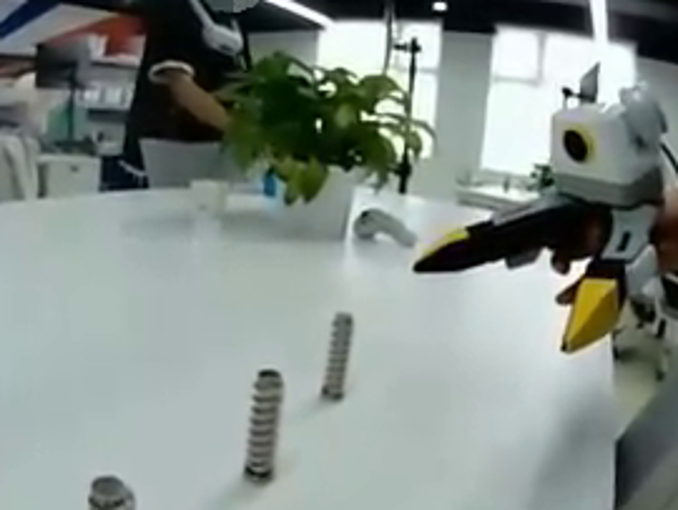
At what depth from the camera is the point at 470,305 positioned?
638 mm

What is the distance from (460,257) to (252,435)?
191 millimetres

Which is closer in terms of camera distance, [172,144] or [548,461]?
[548,461]

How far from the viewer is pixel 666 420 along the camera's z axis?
300mm

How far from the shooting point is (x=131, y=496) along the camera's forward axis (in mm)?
147

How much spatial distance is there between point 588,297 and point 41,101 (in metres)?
4.775

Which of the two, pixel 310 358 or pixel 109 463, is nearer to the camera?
pixel 109 463

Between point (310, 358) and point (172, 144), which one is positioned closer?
point (310, 358)

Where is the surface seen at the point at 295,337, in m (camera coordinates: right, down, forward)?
(-0.038, 0.072, 0.454)

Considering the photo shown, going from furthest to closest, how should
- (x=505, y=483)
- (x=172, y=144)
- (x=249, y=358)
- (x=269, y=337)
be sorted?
1. (x=172, y=144)
2. (x=269, y=337)
3. (x=249, y=358)
4. (x=505, y=483)

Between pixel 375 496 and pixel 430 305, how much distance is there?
38.0cm

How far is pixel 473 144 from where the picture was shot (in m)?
5.051

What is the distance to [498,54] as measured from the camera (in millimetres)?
4862

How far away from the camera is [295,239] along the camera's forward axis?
0.907 m

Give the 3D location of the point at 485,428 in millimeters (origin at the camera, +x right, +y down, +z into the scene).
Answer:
(102, 114, 337)

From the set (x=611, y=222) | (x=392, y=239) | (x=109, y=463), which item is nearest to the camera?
(x=109, y=463)

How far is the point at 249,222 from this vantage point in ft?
3.410

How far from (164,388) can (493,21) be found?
543.0 centimetres

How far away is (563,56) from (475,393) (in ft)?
16.439

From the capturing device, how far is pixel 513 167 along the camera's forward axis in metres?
4.817

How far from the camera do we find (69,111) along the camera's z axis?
3890mm

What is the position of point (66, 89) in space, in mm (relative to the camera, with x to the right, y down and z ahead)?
(-2295, -1499, 4006)

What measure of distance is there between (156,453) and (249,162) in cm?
71.3
